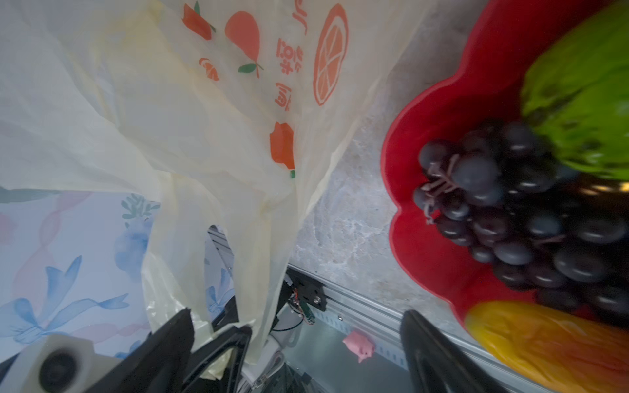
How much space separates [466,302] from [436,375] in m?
0.138

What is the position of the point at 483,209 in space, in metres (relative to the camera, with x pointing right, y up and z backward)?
(0.106, -0.007, -0.125)

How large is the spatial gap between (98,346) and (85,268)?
17.1 cm

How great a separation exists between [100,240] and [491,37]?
0.650 metres

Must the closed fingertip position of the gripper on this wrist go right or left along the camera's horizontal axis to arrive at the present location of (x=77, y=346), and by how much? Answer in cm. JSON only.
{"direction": "left", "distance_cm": 14.2}

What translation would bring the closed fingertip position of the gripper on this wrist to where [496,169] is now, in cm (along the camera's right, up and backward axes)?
(9.3, 6.3, -0.8)

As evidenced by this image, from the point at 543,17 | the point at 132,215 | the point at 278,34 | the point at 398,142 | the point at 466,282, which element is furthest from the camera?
the point at 132,215

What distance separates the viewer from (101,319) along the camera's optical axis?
48.6 cm

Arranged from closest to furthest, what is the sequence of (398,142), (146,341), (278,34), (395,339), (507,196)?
(146,341), (507,196), (398,142), (278,34), (395,339)

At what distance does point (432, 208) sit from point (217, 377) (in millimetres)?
199

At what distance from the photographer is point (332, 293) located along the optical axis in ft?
1.270

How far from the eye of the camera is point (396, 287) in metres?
0.282

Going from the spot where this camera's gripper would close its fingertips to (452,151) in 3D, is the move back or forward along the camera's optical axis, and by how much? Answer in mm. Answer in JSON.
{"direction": "forward", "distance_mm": 23}

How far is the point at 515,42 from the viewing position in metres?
0.103

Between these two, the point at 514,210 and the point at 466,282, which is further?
the point at 466,282

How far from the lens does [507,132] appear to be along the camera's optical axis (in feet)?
0.360

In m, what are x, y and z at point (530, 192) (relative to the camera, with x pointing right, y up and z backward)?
(0.119, 0.002, -0.113)

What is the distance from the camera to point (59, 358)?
5.23 inches

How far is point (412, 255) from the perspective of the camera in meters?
0.189

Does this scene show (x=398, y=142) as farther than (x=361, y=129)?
No

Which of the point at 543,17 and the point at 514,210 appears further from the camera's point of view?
the point at 514,210

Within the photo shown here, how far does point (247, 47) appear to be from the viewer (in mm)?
233

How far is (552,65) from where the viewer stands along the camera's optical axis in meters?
0.088

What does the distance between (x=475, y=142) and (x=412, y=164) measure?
4.5cm

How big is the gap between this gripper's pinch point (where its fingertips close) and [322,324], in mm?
430

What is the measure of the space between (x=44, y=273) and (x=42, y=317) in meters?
0.080

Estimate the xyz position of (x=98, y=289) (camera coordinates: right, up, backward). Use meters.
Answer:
(-0.431, -0.188, -0.477)
